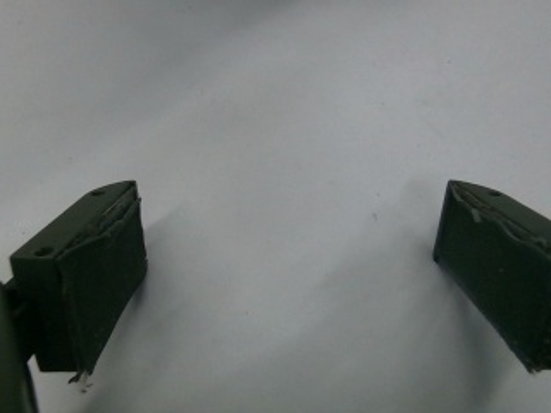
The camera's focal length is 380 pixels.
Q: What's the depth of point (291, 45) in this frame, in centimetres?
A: Close to 13.9 centimetres.
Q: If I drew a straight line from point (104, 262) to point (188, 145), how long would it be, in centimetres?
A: I get 5.6 centimetres.
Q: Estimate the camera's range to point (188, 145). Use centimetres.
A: 11.9 centimetres from the camera.
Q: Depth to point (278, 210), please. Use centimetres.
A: 10.9 centimetres or so.
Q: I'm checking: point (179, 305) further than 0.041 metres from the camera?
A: yes
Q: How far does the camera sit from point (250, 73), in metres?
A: About 0.133 metres from the camera.
